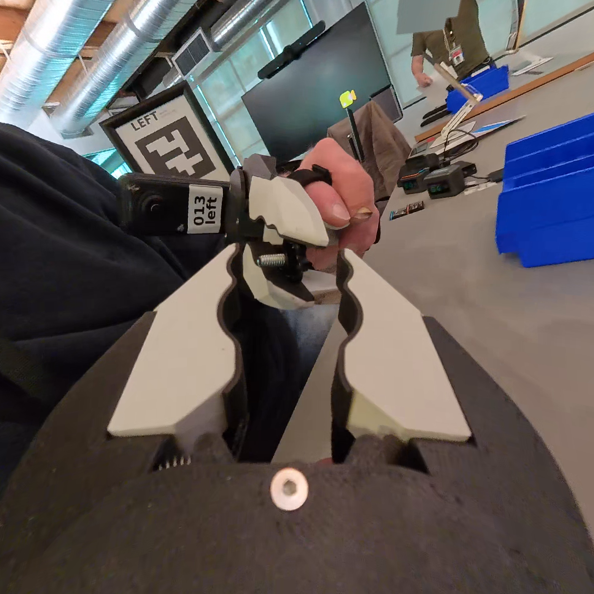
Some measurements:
Please tell me the depth of pixel <314, 124> as seen from the camera.
=> 3601 millimeters.
What depth would a depth sensor at the camera report for pixel <205, 370>?
=> 75 millimeters.
how far is pixel <462, 283> from pixel <127, 72> in real life
=> 4846 millimeters.
What distance separates pixel <462, 283> from the camera?
=> 398 millimeters.
Please tell me the depth of pixel <185, 239> as seen from the camera.
=> 400 millimeters.
Would you say pixel <116, 378> is behind pixel <127, 72>, depth-wise, from the camera's view?
=> No.
How far into the scene is pixel <155, 5>, counting from the camera?
=> 2850 millimeters.
